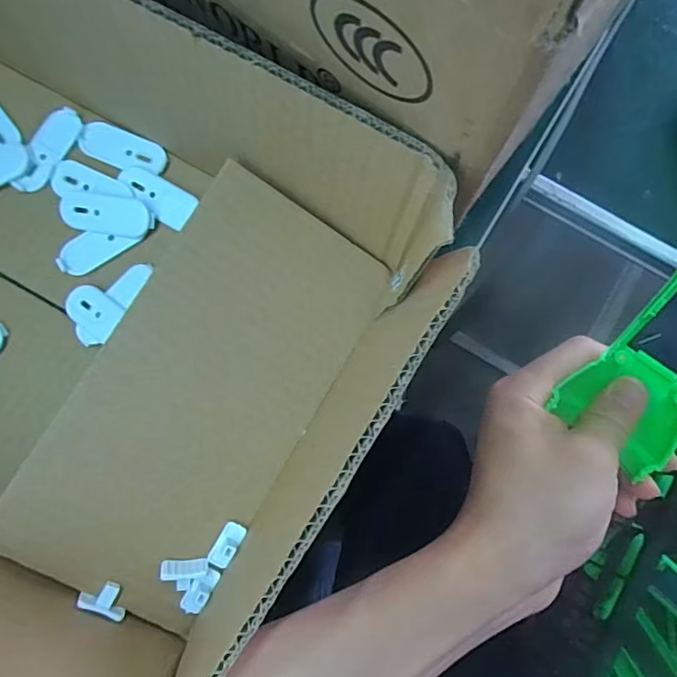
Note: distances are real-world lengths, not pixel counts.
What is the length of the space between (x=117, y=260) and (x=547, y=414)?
0.22 m

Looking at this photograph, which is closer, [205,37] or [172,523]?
[205,37]

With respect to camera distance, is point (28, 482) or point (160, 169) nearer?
point (28, 482)

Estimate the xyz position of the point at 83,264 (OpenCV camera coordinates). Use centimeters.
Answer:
(-13.2, -3.8, 26.7)

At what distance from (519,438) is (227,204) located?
16.7 centimetres

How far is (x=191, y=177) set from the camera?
10.55 inches

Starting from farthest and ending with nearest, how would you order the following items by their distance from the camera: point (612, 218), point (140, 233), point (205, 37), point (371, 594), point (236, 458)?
point (612, 218)
point (140, 233)
point (236, 458)
point (371, 594)
point (205, 37)

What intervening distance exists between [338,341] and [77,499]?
13.2cm

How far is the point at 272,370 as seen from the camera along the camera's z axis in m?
0.24

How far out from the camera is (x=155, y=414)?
0.744 feet

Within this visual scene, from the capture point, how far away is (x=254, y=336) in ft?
0.79

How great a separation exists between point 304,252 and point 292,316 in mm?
31

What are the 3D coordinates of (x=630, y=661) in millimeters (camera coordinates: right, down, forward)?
(311, 345, 550)

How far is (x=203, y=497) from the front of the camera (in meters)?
0.23

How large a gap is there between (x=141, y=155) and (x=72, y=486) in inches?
6.65

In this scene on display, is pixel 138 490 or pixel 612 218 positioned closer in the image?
pixel 138 490

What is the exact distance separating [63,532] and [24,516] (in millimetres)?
17

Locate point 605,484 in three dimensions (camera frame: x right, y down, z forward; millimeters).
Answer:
(107, 58, 206)

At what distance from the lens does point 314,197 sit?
0.806ft

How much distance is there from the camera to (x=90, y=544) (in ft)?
0.72

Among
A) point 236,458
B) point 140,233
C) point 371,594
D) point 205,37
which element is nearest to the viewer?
point 205,37

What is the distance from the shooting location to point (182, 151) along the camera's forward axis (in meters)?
0.27

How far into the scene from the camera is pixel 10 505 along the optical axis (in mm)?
209
